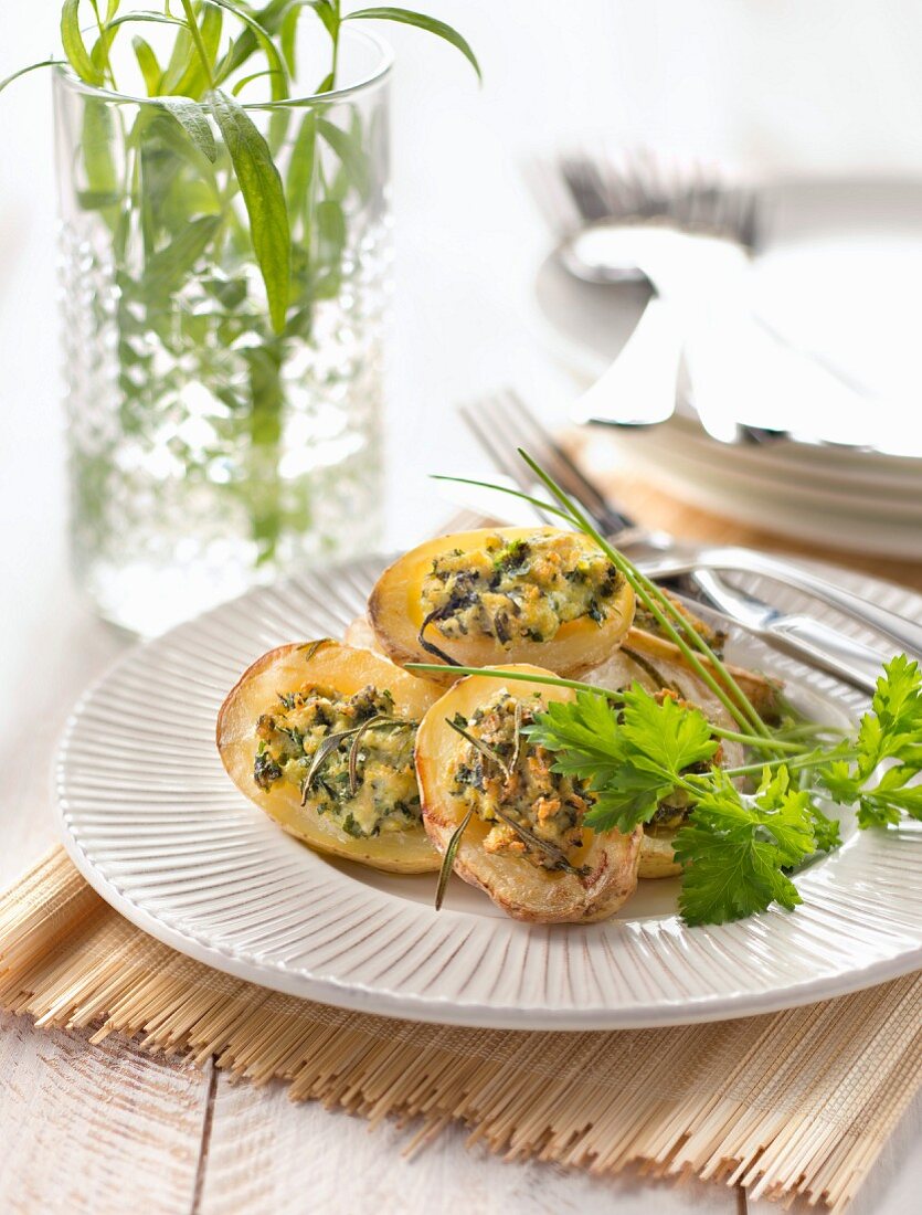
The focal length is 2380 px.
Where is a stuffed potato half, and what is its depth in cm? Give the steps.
Position in the image: (501, 600)
Opposite edges: (368, 603), (633, 598)
Apparent span = √((633 − 368)² + (603 − 598)²) = 265 px
Actual span ≈ 6.0 cm
Distance from the camera = focal length × actual span ÷ apparent span = 2380 × 6.0 ÷ 265 = 53.9 cm
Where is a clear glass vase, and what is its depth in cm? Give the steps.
Position in the image: (210, 354)
Opposite edges: (195, 611), (250, 106)
Apparent span = √((250 − 195)² + (611 − 106)²) = 508 px
Actual span ≈ 13.9 cm
Distance from the camera = focal length × actual span ÷ apparent span = 2380 × 13.9 ÷ 508 = 65.1 cm
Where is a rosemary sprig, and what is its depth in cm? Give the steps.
Position in the image: (508, 777)
Opposite edges: (447, 717), (569, 873)
Apparent span = √((569 − 447)² + (873 − 717)²) = 198 px
Actual span ≈ 4.2 cm
Distance from the camera = focal length × actual span ÷ apparent span = 2380 × 4.2 ÷ 198 = 50.5 cm
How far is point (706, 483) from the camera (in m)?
0.726
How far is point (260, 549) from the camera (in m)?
0.672
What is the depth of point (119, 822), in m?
0.543
